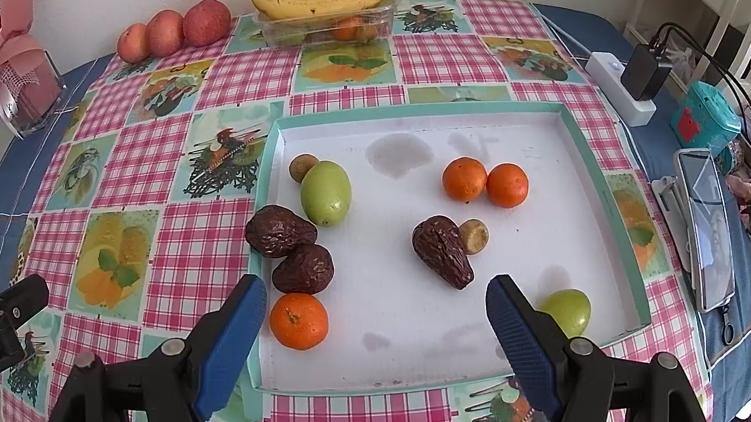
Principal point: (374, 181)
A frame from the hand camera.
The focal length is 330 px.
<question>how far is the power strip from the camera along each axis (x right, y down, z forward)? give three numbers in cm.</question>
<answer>(30.3, -13.3, 32.4)</answer>
